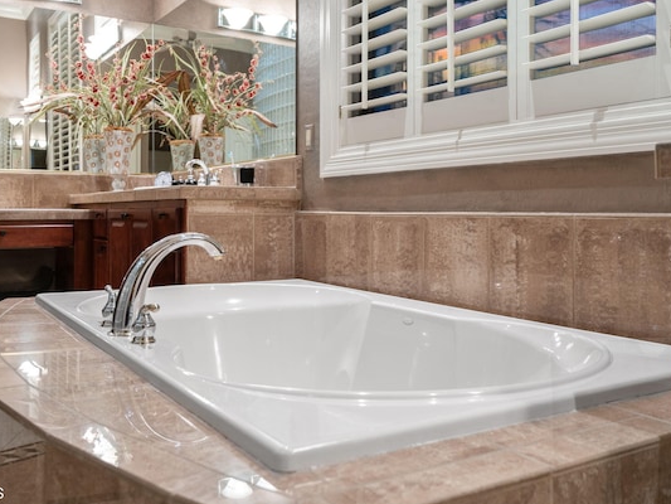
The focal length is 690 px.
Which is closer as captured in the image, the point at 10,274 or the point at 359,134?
the point at 359,134

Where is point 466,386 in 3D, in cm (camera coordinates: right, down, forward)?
(33, 33, 174)

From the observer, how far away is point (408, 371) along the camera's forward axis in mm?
1933

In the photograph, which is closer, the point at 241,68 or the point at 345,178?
the point at 345,178

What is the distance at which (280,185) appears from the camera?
119 inches

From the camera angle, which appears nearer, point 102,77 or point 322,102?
point 322,102

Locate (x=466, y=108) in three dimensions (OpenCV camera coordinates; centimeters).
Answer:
(38, -42, 203)

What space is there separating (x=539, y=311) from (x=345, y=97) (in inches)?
46.0

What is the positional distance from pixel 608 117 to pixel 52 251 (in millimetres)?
3588

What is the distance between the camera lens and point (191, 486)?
73cm

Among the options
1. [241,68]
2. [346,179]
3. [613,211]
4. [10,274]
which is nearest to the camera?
[613,211]

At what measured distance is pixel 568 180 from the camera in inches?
68.6

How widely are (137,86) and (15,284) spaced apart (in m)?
1.41

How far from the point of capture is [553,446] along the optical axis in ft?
2.90

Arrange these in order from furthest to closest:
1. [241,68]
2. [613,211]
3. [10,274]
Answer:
[10,274], [241,68], [613,211]

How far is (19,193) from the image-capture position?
4.06 meters

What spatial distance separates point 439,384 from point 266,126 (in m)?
1.79

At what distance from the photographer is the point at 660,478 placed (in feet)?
3.05

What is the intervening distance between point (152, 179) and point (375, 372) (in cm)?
266

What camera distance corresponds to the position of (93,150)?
13.5 feet

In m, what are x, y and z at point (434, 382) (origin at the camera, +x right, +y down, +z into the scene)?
(0.26, 0.34, 1.83)

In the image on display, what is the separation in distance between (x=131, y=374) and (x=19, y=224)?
107 inches

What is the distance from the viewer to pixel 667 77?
1.50 metres
